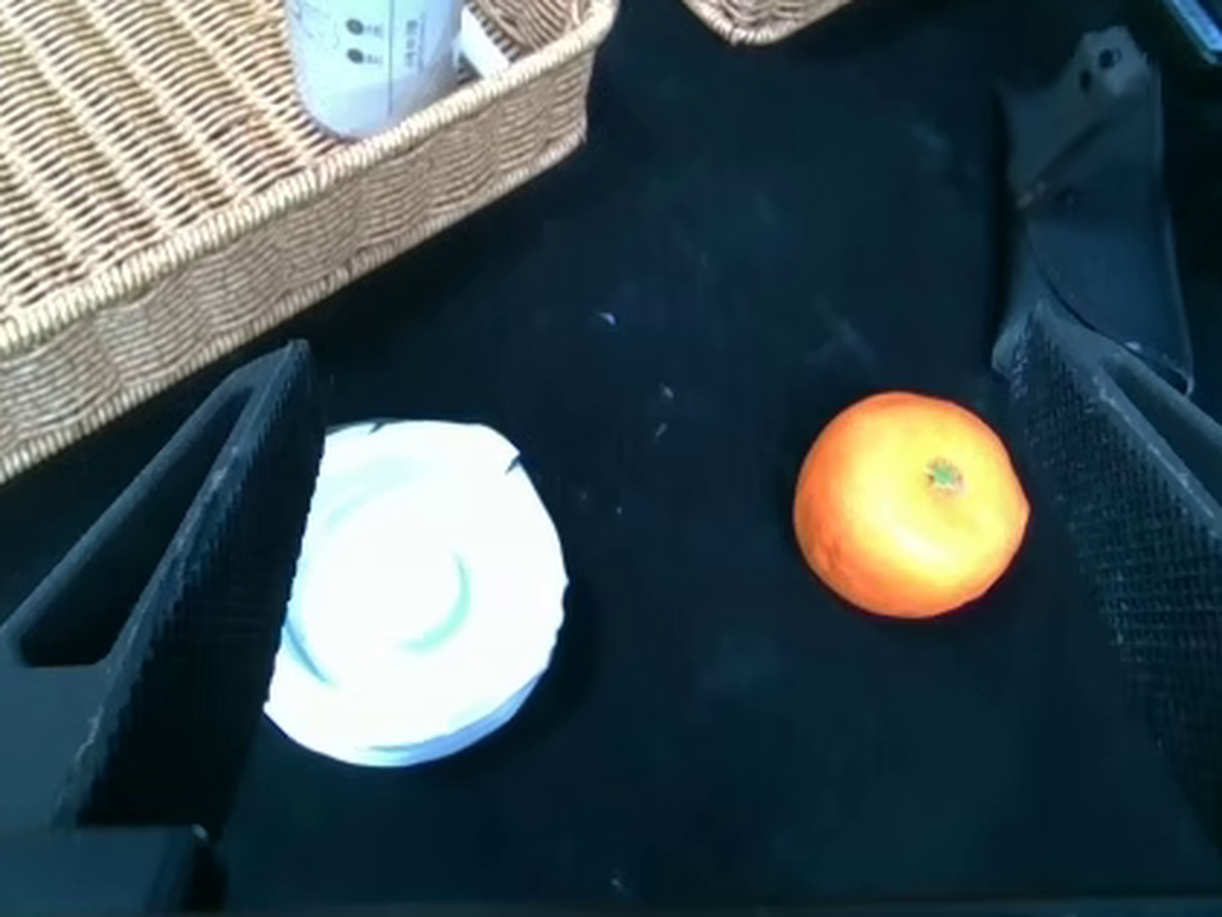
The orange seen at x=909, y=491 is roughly 7.1 centimetres across.
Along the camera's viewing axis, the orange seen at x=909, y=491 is 29.6 centimetres out.
